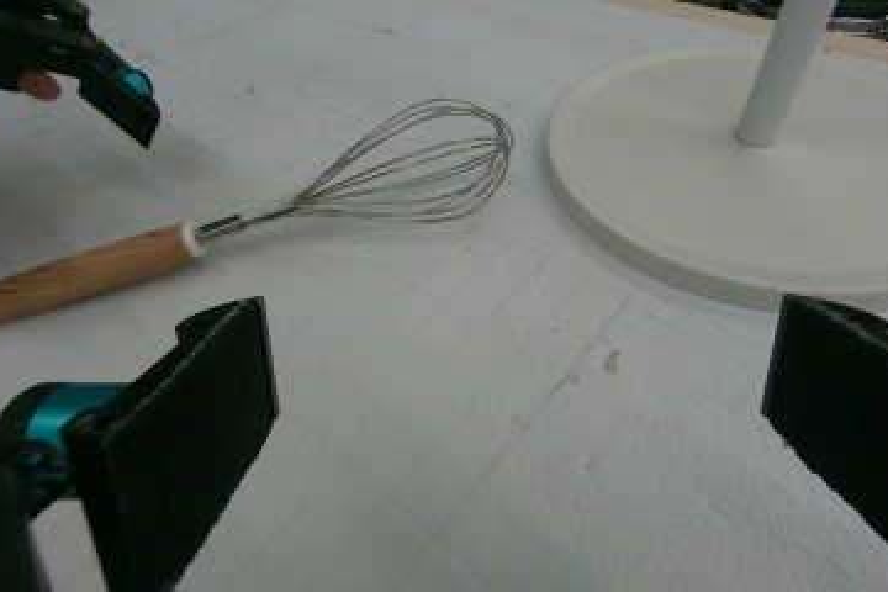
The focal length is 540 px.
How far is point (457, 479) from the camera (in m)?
0.171
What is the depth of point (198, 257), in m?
0.238
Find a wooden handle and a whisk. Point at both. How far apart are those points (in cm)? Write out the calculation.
Wooden handle: at (144, 255), depth ≈ 23.3 cm
Whisk: at (432, 181), depth ≈ 27.8 cm
Offset in the image plane ≈ 13.0 cm
Depth offset = 27.8 - 23.3 = 4.5 cm
Total distance = √(offset in the image plane² + depth offset²) = √(13.0² + 4.5²) = 13.8 cm
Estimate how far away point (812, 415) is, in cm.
8.1
